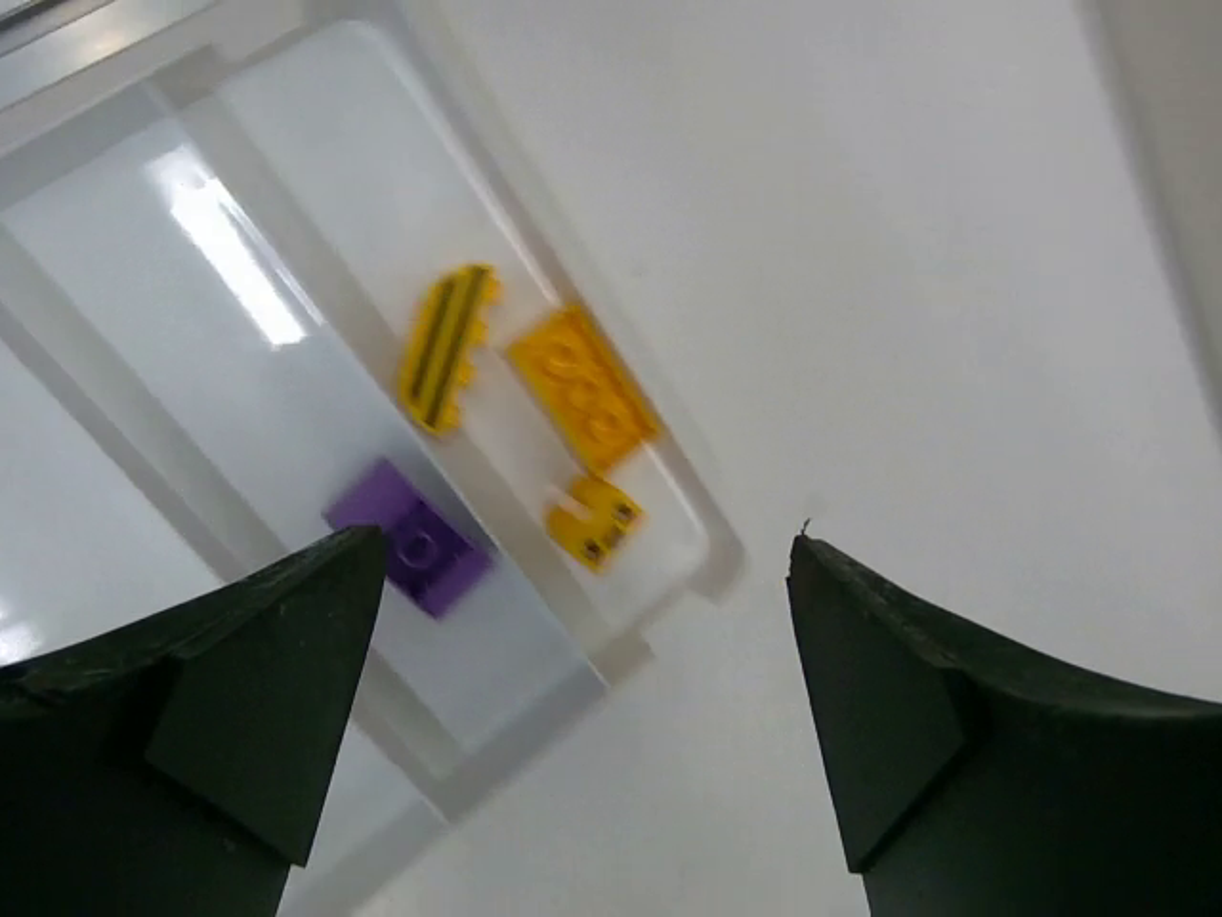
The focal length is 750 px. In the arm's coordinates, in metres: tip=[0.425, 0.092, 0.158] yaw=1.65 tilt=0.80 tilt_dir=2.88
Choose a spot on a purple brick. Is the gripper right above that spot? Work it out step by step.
Purple brick: pixel (434, 564)
Going straight down, the gripper lands at: (469, 453)
Gap right in the image ≈ -0.017 m
Gap up in the image ≈ -0.038 m
Image right, in the arm's axes = (cos(yaw), sin(yaw)) = (cos(1.65), sin(1.65)) = (-0.079, 0.997)
Image up, in the arm's axes = (-sin(yaw), cos(yaw)) = (-0.997, -0.079)
Move = gap right · image right + gap up · image up = -0.017 · (-0.079, 0.997) + (-0.038) · (-0.997, -0.079) = (0.039, -0.014) m
New position = tip + move = (0.425, 0.092) + (0.039, -0.014) = (0.464, 0.078) m
Distance to move = √(0.039² + (-0.014)²) = 0.041 m
Lined up (within 0.02 m)? 0.041 ≥ 0.02, so no
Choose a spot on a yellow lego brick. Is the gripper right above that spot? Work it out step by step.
Yellow lego brick: pixel (566, 362)
Going straight down, the gripper lands at: (469, 453)
Gap right in the image ≈ 0.034 m
Gap up in the image ≈ 0.036 m
Image right, in the arm's axes = (cos(yaw), sin(yaw)) = (cos(1.65), sin(1.65)) = (-0.079, 0.997)
Image up, in the arm's axes = (-sin(yaw), cos(yaw)) = (-0.997, -0.079)
Move = gap right · image right + gap up · image up = 0.034 · (-0.079, 0.997) + 0.036 · (-0.997, -0.079) = (-0.039, 0.031) m
New position = tip + move = (0.425, 0.092) + (-0.039, 0.031) = (0.386, 0.123) m
Distance to move = √((-0.039)² + 0.031²) = 0.050 m
Lined up (within 0.02 m)? 0.050 ≥ 0.02, so no
